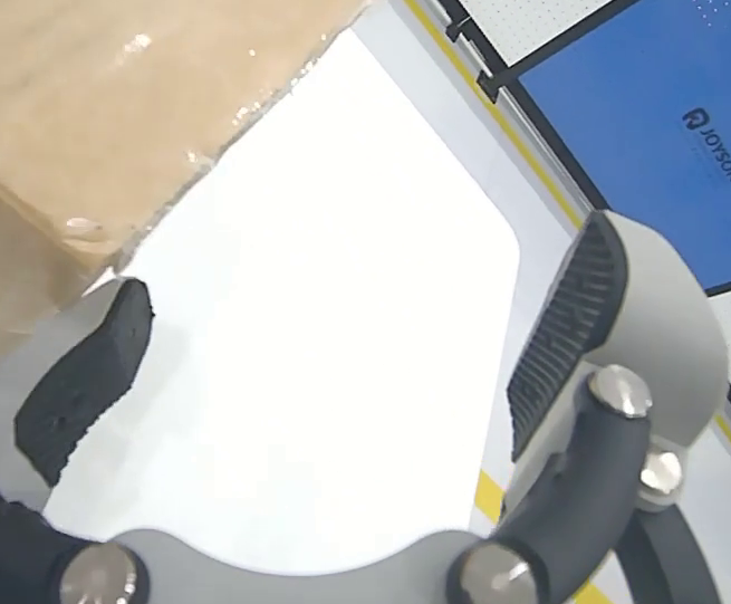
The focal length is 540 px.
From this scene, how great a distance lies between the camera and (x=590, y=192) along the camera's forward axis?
8.783 feet

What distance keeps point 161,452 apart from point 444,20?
2.366 m

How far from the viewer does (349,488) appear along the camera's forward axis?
33.1cm

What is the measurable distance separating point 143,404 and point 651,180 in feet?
9.008

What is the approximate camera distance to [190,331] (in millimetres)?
280

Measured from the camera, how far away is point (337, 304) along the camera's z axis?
1.182 ft

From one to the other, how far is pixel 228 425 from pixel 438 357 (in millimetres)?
183

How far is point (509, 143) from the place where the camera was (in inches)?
89.32

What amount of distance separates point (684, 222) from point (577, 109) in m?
0.776

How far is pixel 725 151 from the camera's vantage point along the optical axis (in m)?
2.321

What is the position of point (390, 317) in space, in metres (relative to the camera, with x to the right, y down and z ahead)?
(0.014, 0.015, 0.394)

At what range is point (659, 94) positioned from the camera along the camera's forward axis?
2.235 m

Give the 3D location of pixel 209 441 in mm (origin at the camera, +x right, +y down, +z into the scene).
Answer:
(-77, 69, 274)

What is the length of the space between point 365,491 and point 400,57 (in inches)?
70.01

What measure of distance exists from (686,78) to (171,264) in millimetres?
2505

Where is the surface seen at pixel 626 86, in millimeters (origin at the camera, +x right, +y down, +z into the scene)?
(1115, -883, 2252)

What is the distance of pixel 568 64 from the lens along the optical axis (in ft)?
7.386

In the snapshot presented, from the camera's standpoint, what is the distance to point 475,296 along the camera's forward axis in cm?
48.3
